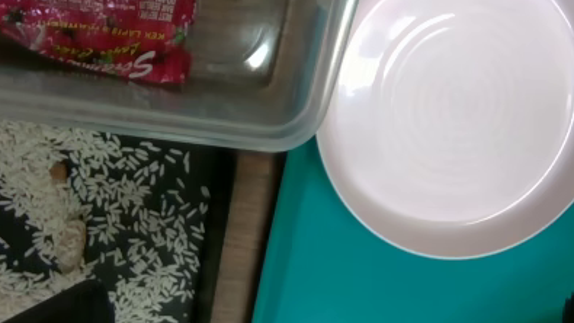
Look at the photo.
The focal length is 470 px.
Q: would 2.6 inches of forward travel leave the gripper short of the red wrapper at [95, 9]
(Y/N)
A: Y
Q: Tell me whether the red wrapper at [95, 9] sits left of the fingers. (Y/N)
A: Y
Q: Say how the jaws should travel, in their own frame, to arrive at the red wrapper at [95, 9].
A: 4.6 inches to the left / 1.2 inches up / 6.2 inches forward
